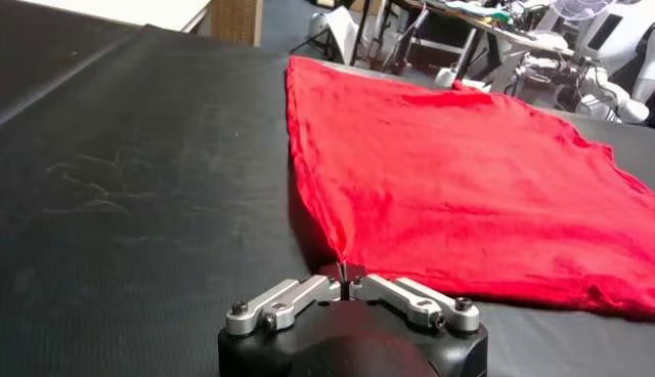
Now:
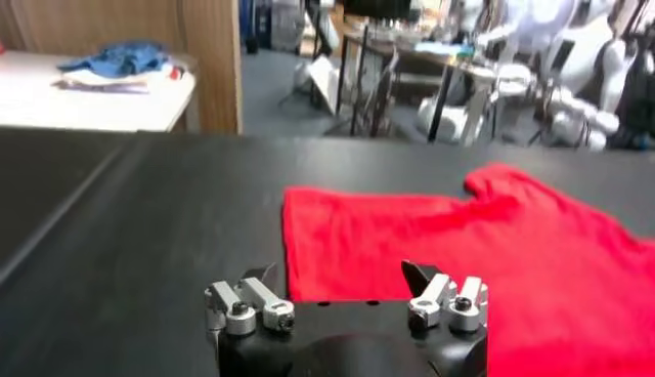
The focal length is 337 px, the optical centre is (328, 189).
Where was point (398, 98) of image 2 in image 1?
[415, 65]
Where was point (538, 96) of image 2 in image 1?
[573, 71]
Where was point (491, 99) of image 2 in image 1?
[518, 72]
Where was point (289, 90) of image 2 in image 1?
[302, 39]
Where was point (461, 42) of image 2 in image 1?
[494, 7]
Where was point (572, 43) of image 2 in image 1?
[619, 17]
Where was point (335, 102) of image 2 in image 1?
[349, 58]
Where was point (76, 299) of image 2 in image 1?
[64, 176]
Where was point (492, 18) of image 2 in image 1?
out of view
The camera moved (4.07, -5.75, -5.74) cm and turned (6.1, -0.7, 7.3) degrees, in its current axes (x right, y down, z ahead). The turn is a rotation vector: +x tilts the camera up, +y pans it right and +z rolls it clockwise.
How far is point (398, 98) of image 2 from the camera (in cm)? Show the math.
Same point in image 1: (415, 65)
Lens distortion: small
Without the rotation = (415, 65) rotated by (-6.1, 0.7, -7.3) degrees = (403, 94)
Disparity in x = 403 − 398 = 5 px, too small to triangulate
Estimated depth ≈ 402.5 cm
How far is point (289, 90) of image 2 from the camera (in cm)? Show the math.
Same point in image 1: (302, 39)
Lens distortion: small
Without the rotation = (302, 39) rotated by (-6.1, 0.7, -7.3) degrees = (291, 84)
Disparity in y = 84 − 90 = -6 px, too small to triangulate
Estimated depth ≈ 384.2 cm
